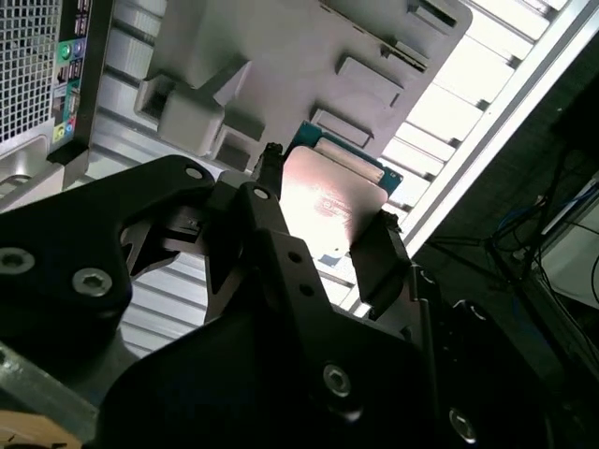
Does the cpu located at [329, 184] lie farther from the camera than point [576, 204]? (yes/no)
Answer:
No
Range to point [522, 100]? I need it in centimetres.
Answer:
32.5 cm
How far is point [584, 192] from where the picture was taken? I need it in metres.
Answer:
1.018 m
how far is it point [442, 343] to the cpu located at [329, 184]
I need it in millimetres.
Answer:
74 mm
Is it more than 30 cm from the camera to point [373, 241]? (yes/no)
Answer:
No
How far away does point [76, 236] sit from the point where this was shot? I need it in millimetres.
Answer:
69 mm
